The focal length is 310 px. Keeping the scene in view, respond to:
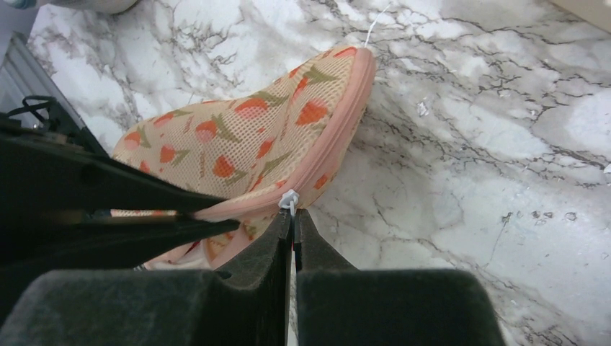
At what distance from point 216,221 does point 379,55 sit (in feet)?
0.628

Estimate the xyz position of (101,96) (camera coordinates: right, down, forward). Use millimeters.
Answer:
(-290, -110, 433)

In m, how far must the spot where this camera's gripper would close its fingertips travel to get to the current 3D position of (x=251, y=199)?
0.022

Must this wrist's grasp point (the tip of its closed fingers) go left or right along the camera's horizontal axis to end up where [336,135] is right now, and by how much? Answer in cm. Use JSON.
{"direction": "right", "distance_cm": 2.0}

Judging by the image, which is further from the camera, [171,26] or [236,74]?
[171,26]

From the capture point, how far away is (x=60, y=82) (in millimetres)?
484

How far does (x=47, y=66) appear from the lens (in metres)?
0.501

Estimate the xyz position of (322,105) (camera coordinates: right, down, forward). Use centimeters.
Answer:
(0.7, -3.5, 15.9)

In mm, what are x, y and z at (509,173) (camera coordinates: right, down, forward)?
(141, -1, 216)

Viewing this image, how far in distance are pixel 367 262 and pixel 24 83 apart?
647mm

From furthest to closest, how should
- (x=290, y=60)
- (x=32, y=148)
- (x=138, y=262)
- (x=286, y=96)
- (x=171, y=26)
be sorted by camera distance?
1. (x=171, y=26)
2. (x=290, y=60)
3. (x=286, y=96)
4. (x=138, y=262)
5. (x=32, y=148)

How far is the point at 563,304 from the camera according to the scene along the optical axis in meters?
0.202

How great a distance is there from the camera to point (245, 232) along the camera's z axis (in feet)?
0.559

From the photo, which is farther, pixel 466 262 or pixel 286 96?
pixel 466 262

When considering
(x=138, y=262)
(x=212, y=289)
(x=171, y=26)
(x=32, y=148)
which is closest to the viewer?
(x=212, y=289)

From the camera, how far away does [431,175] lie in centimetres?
23.9

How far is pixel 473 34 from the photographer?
22.7cm

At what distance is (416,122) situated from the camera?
9.62 inches

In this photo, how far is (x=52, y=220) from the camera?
0.327ft

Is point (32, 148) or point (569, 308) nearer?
point (32, 148)

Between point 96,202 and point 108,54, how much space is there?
41.8cm

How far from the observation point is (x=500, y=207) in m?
0.218

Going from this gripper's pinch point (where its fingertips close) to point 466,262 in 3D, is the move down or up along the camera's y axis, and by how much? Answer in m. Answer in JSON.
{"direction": "down", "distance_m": 0.046}

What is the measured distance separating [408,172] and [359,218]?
0.056 m

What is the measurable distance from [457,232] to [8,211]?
0.802 ft

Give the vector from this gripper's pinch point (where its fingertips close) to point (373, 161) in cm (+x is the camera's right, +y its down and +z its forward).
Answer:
(6.1, -2.9, 11.0)

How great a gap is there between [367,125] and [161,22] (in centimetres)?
29.7
